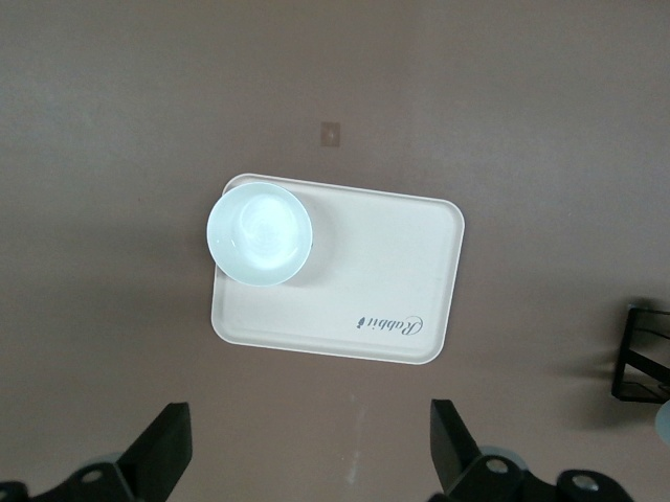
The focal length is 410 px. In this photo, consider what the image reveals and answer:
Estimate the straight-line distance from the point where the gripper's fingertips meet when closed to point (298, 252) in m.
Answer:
0.335

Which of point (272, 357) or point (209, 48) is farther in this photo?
point (272, 357)

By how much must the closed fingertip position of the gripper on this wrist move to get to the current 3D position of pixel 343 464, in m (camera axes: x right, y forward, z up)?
(0.018, 0.405, -0.233)

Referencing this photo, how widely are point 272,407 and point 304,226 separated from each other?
10.14 inches

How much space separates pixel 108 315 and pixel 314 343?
0.271 metres

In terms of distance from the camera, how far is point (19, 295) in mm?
516

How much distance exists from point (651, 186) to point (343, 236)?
40.8 centimetres

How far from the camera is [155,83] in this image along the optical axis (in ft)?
1.587

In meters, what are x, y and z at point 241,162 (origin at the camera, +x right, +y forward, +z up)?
(-0.120, 0.502, 0.115)

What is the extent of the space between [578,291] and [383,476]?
373 millimetres

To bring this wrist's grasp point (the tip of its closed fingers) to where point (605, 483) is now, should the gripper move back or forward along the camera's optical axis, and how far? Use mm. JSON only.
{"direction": "back", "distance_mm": 71}

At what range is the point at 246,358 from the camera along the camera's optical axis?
540mm

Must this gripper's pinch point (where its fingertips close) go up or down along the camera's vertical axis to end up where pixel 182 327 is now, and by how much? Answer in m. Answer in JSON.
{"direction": "down", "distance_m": 0.033}

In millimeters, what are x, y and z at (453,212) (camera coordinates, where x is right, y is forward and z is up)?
(148, 519, 55)

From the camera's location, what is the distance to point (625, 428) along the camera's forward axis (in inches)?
22.73

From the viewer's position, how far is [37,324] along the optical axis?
0.523 m

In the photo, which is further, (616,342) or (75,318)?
(616,342)

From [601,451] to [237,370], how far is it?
1.748 feet

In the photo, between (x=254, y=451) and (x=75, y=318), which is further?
(x=254, y=451)

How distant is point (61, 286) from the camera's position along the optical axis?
1.694 feet

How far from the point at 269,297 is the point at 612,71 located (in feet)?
1.699

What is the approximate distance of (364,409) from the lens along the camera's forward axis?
0.557m

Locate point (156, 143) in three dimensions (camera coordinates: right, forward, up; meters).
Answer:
(-0.223, 0.494, 0.137)

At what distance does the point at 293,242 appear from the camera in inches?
19.63

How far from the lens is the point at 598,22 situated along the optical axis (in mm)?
492
